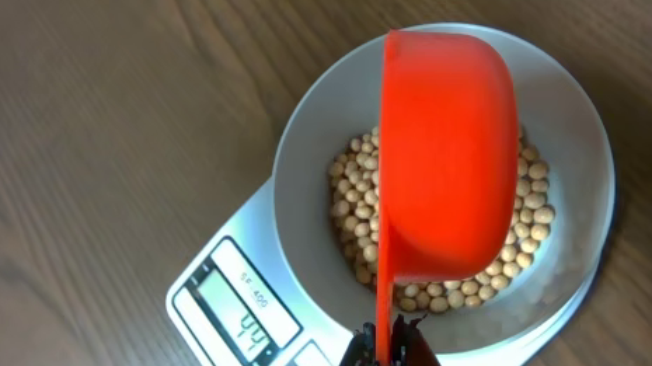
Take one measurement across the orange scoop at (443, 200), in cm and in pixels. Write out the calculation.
Actual size ~ 2.4 cm
Edge pixels: (381, 199), (512, 203)
Apparent size = sqrt((512 - 381)**2 + (203 - 199)**2) = 131 px
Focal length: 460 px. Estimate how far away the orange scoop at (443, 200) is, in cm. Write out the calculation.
Distance = focal length * actual size / apparent size = 460 * 2.4 / 131 = 8.4 cm
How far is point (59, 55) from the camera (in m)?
0.333
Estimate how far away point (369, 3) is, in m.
0.273
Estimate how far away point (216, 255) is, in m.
0.247
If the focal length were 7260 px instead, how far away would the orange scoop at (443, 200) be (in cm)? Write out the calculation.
Distance = focal length * actual size / apparent size = 7260 * 2.4 / 131 = 133.0 cm
